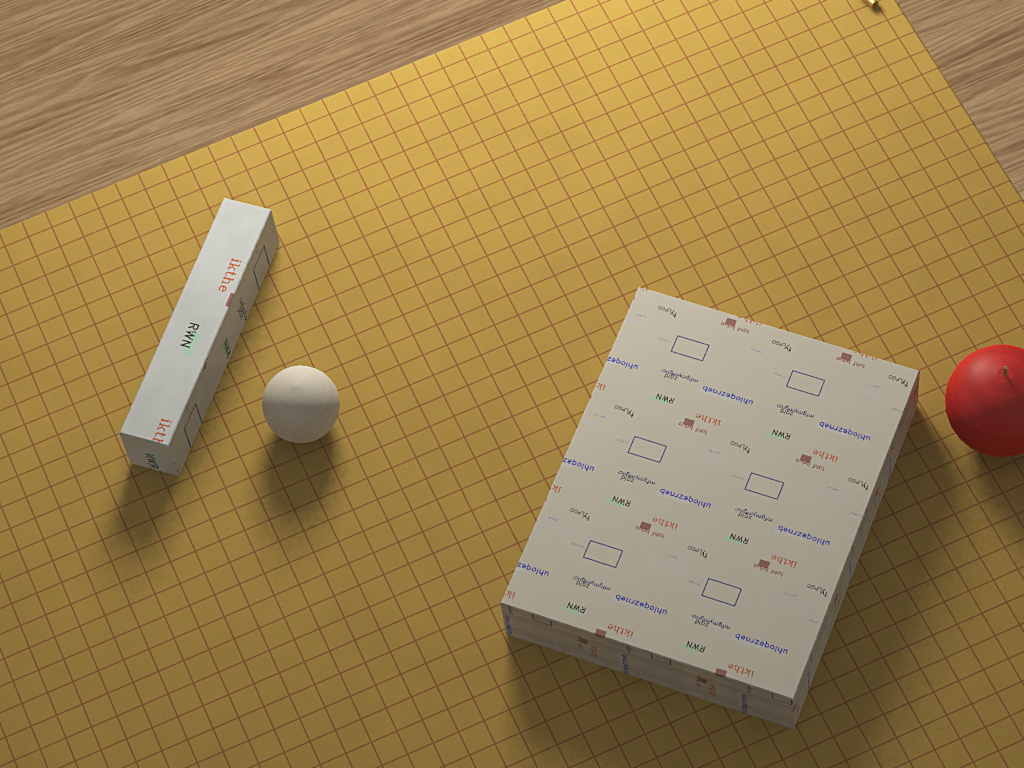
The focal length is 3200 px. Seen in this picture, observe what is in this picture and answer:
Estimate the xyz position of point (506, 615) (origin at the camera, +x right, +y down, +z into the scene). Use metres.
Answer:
(-0.004, 0.155, 2.138)

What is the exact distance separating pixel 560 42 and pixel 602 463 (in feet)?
1.281

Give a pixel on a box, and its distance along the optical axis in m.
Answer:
(712, 506), 2.148 m

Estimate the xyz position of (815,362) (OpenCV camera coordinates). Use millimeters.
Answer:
(208, -15, 2196)

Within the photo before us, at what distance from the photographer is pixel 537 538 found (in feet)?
7.040

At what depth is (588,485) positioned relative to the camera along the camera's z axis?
216.3 centimetres

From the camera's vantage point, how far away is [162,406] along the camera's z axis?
2223 mm

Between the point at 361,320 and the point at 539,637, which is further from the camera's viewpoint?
the point at 361,320

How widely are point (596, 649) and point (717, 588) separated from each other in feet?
0.297

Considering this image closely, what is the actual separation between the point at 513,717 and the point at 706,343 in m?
0.293

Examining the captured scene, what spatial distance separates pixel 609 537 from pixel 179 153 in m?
1.181

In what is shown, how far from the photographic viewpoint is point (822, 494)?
2146 mm

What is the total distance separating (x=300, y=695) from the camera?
84.89 inches

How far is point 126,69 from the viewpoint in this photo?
10.692ft

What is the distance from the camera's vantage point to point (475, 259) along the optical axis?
2.316 m

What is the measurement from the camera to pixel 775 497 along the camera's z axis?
214.7cm
